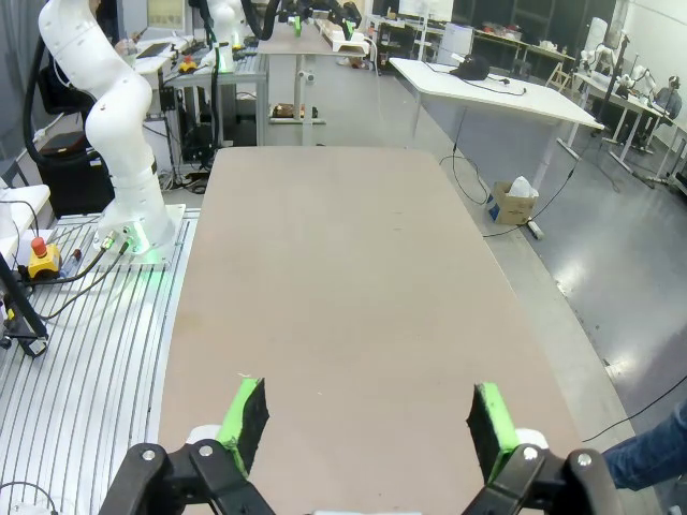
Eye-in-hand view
Operator: Which is farther away in this picture, the surface at (648, 145) or the surface at (611, 204)?
A. the surface at (611, 204)
B. the surface at (648, 145)
Robot: B.
Operator: Find the depth of the surface at (33, 446).
A. 0.08 meters
B. 0.49 meters
C. 0.26 meters
D. 0.14 meters
Robot: B.
Operator: what is distance of the surface at (146, 61) to the camera
A. 2.04 meters
B. 0.69 meters
C. 0.40 meters
D. 1.18 meters
Robot: A.
